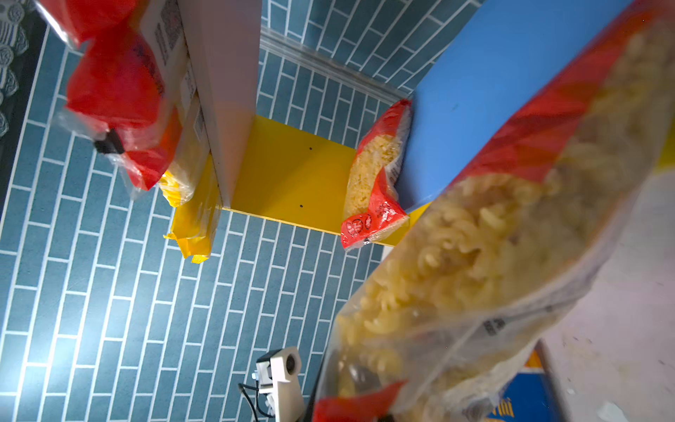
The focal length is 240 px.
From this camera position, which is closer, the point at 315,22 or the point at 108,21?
the point at 108,21

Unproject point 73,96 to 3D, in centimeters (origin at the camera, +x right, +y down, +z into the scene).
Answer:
(-10.8, -4.6, 9.6)

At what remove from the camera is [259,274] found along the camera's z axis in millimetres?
639

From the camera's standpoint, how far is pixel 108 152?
12.9cm

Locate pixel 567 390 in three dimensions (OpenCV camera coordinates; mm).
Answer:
(240, 171, 255)

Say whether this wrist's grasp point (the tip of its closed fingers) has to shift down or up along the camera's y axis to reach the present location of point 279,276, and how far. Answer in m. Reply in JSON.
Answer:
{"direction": "down", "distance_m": 0.095}

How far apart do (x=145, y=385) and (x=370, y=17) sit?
3.046 feet

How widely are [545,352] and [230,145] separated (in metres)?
0.451

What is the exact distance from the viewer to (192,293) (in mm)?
590

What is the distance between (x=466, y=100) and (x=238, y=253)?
576mm

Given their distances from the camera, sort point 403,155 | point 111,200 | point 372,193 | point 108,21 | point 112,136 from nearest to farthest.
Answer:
point 108,21
point 112,136
point 372,193
point 403,155
point 111,200

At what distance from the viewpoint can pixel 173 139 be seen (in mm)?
163

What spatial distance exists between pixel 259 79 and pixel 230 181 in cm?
37.4

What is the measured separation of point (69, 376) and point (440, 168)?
85.3 centimetres

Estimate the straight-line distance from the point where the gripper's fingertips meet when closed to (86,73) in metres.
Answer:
0.150

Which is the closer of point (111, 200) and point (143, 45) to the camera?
point (143, 45)

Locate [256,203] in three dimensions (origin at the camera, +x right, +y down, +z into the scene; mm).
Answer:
(-161, -28, 446)

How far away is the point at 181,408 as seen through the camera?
1.986 ft

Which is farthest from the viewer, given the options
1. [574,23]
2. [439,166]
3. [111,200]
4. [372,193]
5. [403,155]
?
[111,200]

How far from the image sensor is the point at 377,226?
0.356 metres

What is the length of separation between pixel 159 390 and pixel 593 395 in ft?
2.680

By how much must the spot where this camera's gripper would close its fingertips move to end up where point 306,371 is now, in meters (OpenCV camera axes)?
(-0.106, 0.366, 0.607)

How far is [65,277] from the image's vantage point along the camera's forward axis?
50.7cm

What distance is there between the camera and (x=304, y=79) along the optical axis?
0.642m

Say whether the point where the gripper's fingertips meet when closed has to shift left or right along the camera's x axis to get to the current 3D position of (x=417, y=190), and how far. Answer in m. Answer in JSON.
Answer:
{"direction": "right", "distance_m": 0.107}

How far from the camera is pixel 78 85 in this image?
97mm

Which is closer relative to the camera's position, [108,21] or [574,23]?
[108,21]
